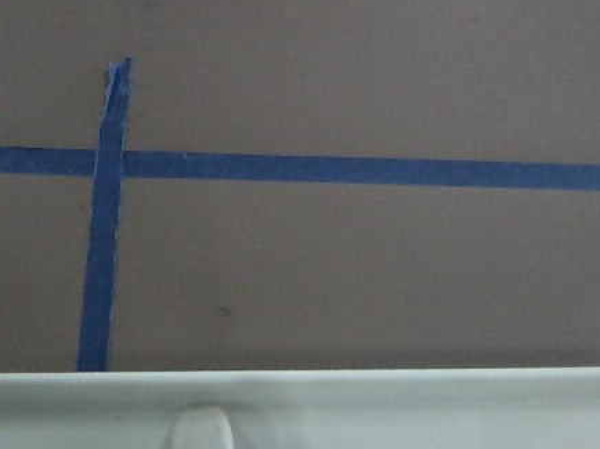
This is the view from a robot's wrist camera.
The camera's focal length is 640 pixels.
Input: How far does the surface at (434, 340) lie from the point of view of this shot? (Unit: cm)
Output: 21.2cm
Input: Is it the surface at (570, 129) or the surface at (328, 424) that's closer to the camera?
Output: the surface at (328, 424)
Input: Quick one: depth of the surface at (344, 239)? (Unit: cm)
Output: 22.0cm
Input: Find the distance between the surface at (277, 86) and the camera. (Unit: cm)
Output: 23.5cm
Input: Distance of the surface at (544, 430) from the lens? (Unit: cm)
Output: 20.5cm
Input: Quick sanity check: the surface at (599, 58) more than 10cm out from the camera?
Output: yes
Input: How far do you reckon the surface at (344, 239) is from the surface at (328, 424)? (Unit: cm)
Output: 6.1cm
Input: How distant is the surface at (544, 430) from the surface at (277, 86)? (Unit: cm)
Output: 14.5cm
